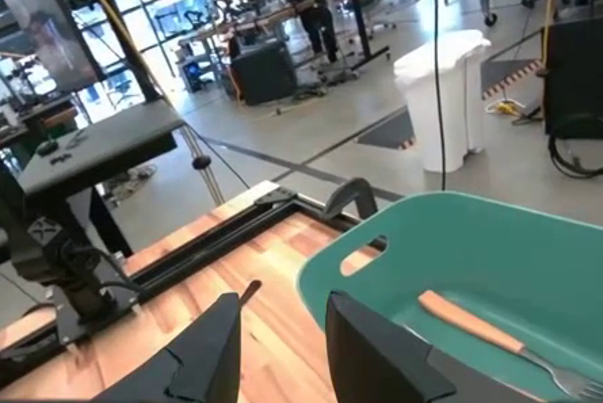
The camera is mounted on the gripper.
Question: Does the fork appear on the right-hand side relative to the gripper?
Answer: Yep.

Question: How far does the TCP still need to travel forward to reach the level of the fork?
Answer: Around 6.9 inches.

Question: What up/down adjustment of the end effector, in its own frame, centers it on the fork?
Answer: Down: 6.8 inches.

